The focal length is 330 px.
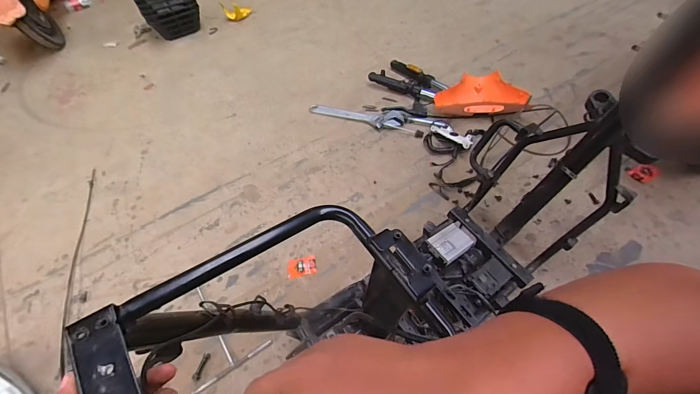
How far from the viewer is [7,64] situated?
1.731 meters

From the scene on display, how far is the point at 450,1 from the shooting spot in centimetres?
166.1

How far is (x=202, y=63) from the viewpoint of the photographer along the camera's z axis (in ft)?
5.039

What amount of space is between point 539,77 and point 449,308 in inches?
38.66

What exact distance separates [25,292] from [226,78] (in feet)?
3.279

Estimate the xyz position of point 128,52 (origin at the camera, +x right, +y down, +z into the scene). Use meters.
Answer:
(-1.147, -0.751, 1.699)

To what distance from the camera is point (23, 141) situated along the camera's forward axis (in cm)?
133.4

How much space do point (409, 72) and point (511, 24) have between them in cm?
59.2

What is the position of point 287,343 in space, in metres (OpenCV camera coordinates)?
(-0.142, 0.332, 0.741)

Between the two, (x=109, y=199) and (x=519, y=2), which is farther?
(x=519, y=2)

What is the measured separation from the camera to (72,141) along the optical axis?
130.2 centimetres

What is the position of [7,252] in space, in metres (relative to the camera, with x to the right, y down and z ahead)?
(-1.037, 0.169, 0.993)

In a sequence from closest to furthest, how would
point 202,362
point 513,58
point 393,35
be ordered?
point 202,362 → point 513,58 → point 393,35

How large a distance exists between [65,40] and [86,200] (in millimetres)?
1447

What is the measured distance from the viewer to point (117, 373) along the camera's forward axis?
9.39 inches

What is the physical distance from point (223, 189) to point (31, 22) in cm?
155.9

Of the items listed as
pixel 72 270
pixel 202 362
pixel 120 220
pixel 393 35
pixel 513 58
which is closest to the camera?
pixel 202 362

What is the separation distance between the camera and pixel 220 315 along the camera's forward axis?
1.316 ft

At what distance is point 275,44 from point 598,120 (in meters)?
1.376

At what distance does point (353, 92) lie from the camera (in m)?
1.275

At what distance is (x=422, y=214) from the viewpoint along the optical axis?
0.920 m

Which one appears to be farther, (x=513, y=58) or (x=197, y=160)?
(x=513, y=58)

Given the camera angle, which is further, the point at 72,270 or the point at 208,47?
the point at 208,47
